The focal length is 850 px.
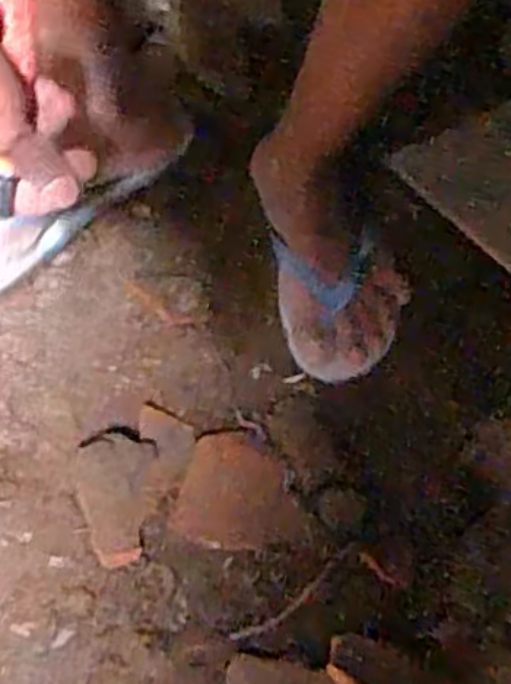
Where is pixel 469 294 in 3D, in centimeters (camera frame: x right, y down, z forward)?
(18.1, -4.1, 72.7)

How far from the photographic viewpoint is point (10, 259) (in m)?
0.661

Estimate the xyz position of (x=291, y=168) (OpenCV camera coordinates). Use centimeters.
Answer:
(3.2, -15.5, 75.3)

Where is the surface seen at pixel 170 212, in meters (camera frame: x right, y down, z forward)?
(-0.078, -0.118, 0.766)

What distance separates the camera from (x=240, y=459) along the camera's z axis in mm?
647

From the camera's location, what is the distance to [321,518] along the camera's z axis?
0.630 m

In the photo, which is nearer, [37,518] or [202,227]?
[37,518]

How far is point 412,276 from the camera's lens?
72.0cm

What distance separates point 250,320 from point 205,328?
1.51 inches

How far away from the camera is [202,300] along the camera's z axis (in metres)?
0.720

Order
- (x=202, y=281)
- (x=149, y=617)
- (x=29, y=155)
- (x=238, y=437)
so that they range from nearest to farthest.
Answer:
1. (x=29, y=155)
2. (x=149, y=617)
3. (x=238, y=437)
4. (x=202, y=281)

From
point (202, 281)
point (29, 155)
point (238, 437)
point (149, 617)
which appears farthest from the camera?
point (202, 281)

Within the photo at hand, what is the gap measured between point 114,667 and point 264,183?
1.348ft

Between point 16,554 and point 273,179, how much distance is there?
377mm

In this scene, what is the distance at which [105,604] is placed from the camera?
0.585 m

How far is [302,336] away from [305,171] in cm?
15.8

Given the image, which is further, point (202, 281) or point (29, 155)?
point (202, 281)

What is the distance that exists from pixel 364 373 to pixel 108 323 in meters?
0.213

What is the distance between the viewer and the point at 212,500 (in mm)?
631

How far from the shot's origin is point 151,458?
63.6 cm

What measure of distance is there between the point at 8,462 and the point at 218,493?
0.156m

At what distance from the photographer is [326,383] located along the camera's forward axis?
2.228 feet
